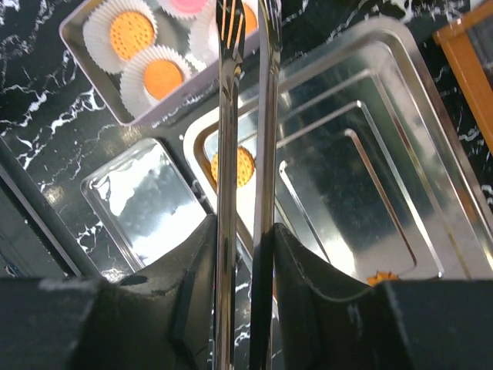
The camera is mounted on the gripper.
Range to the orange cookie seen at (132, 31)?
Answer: Roughly 31.2 centimetres
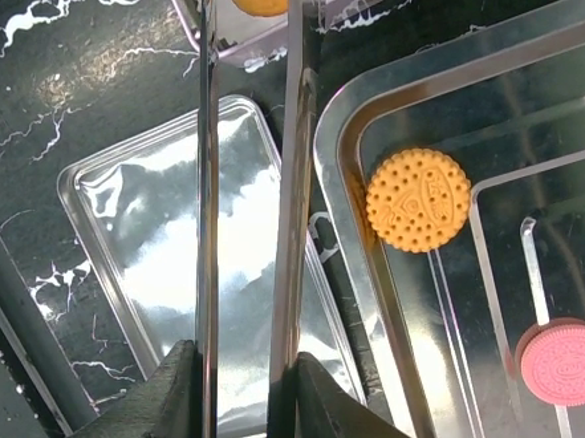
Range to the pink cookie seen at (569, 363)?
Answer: Roughly 26.0 centimetres
